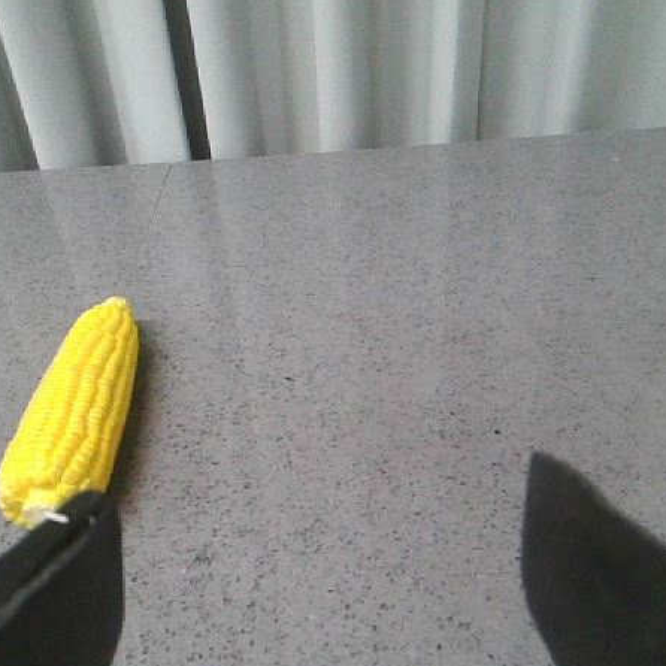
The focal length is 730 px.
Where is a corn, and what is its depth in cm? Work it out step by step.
Pixel: (63, 450)
Edge pixels: (34, 394), (119, 434)
Size in pixels = √((119 − 34)² + (434 − 394)²) = 94 px
True size ≈ 4.8 cm
Distance = focal length × true size ÷ size in pixels = 730 × 4.8 ÷ 94 = 37.3 cm
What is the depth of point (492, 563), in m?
0.331
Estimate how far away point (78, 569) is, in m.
0.096
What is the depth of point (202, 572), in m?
0.337
